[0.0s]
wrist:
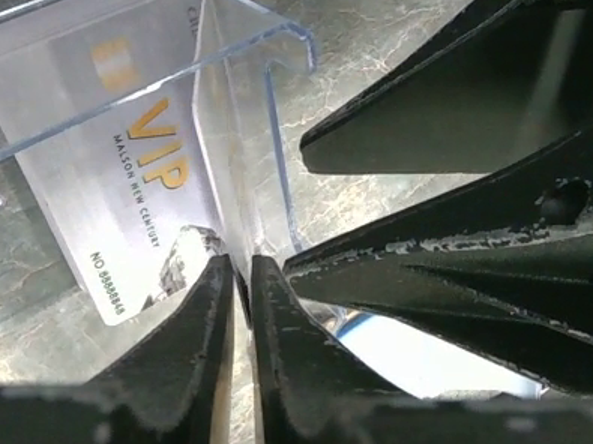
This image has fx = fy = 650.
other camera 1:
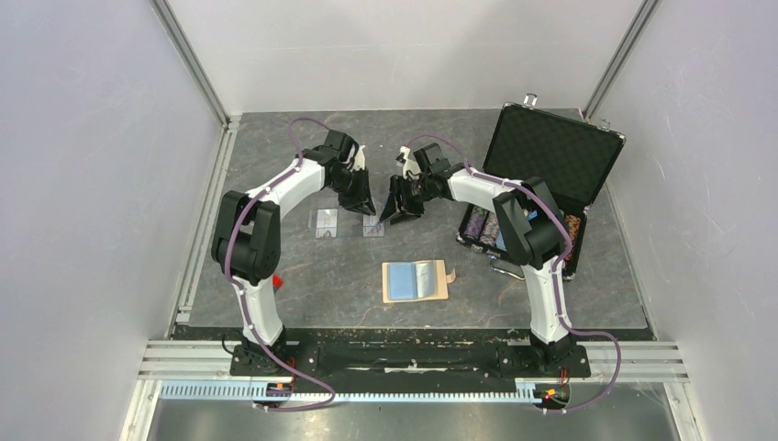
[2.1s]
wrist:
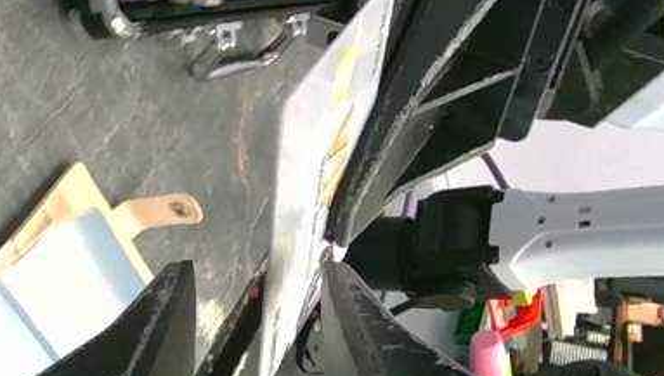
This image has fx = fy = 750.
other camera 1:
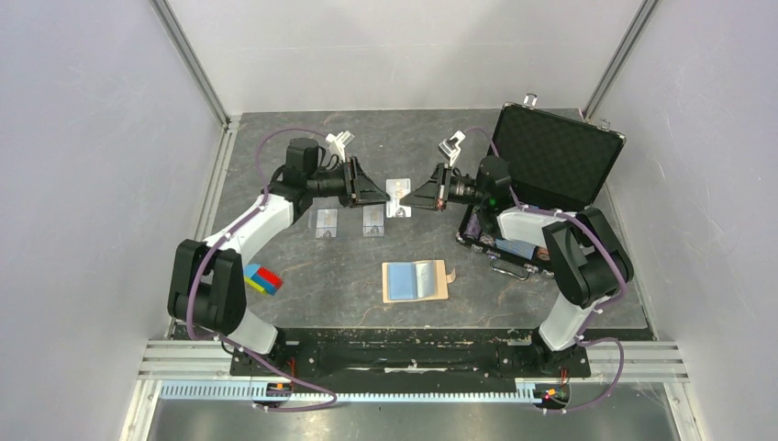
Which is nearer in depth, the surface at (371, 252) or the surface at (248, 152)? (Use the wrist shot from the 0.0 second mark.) surface at (371, 252)
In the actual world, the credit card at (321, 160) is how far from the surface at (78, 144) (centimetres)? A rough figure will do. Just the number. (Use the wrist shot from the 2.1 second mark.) 25
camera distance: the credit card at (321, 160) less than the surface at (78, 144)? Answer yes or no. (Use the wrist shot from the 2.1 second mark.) Yes.
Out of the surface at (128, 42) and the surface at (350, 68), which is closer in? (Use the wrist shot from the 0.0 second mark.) surface at (128, 42)
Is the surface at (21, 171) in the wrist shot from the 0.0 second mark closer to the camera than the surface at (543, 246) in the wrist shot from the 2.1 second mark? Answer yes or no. Yes.
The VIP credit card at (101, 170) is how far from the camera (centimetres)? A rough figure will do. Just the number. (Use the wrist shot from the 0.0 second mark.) 16
